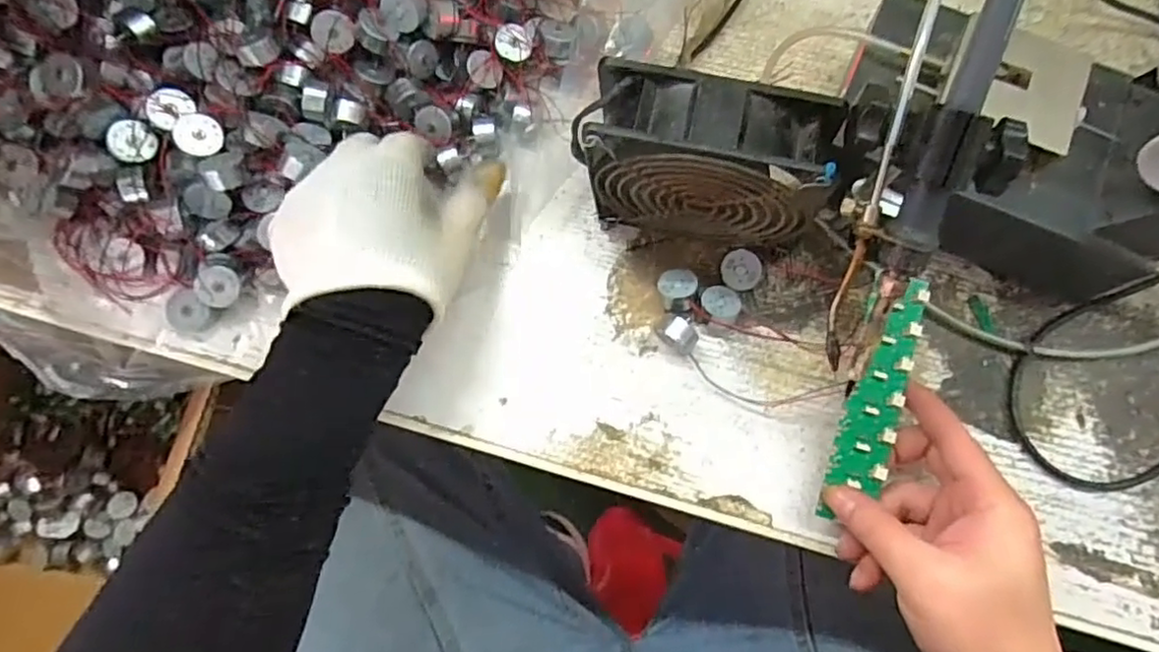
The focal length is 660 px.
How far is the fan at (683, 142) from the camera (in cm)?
35.5
